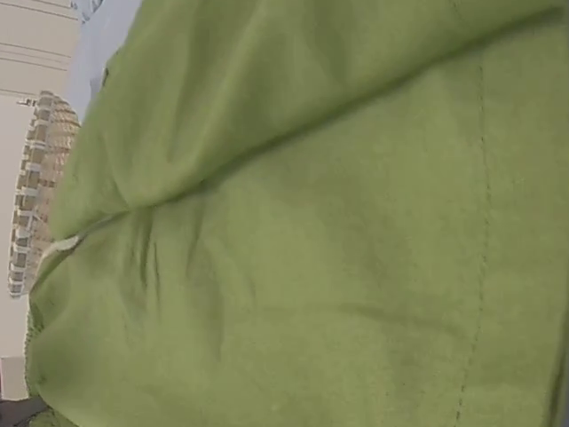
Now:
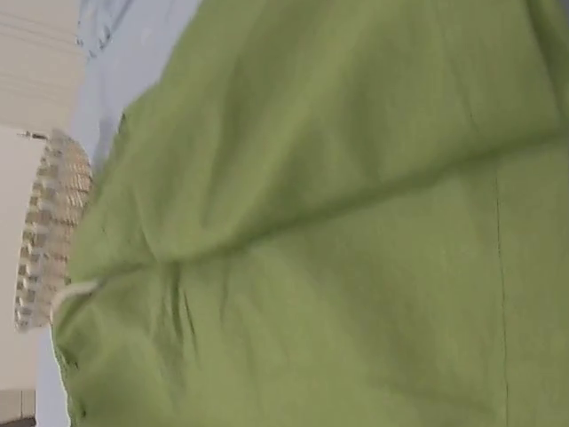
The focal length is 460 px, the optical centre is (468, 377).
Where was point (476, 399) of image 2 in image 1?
[454, 320]
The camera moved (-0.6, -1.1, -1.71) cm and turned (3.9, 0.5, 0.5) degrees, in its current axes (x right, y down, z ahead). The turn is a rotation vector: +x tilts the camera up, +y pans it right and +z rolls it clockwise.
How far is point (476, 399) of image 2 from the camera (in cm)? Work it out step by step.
Same point in image 1: (454, 320)
Lens distortion: small
Without the rotation = (454, 320) rotated by (-3.9, -0.5, -0.5) degrees = (450, 352)
Disparity in y = 352 - 399 = -47 px
Pixels from centre = 352 - 377 = -25 px
Depth = (focal length * move down - pixels from centre * move ahead) / disparity = (460 * (-1.1) - (-25) * (-1.71)) / (-47) = (-506 - 42.75) / (-47) = -548.75 / (-47) = 11.7 cm
